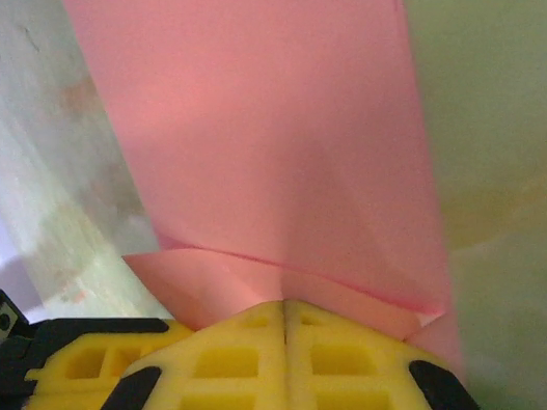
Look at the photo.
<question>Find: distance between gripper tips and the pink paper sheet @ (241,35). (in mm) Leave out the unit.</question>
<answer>63</answer>
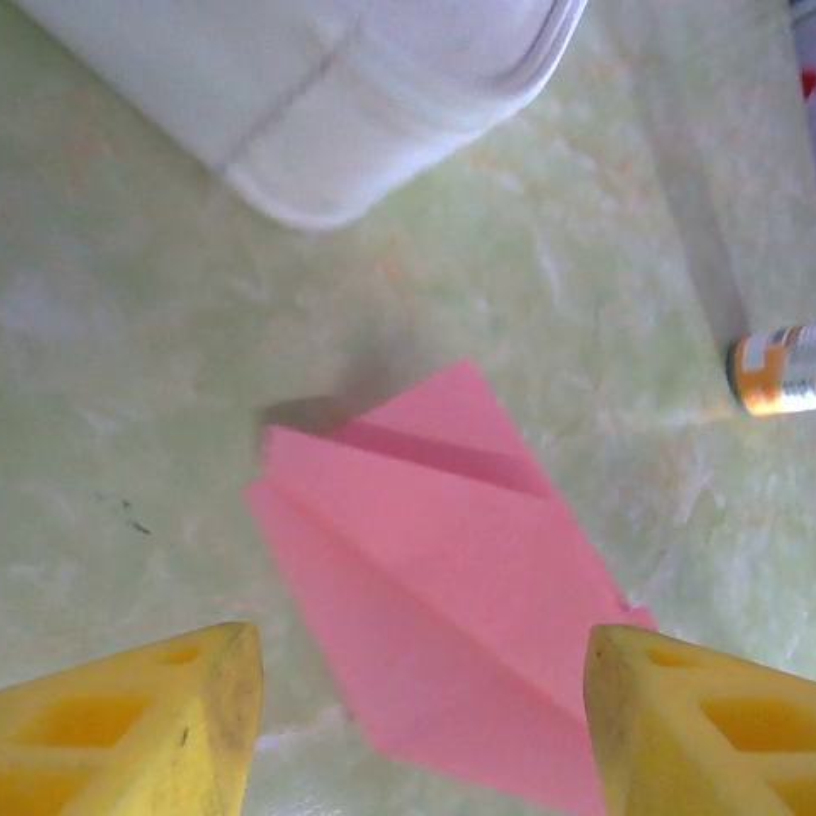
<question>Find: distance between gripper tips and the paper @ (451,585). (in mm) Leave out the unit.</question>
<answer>125</answer>
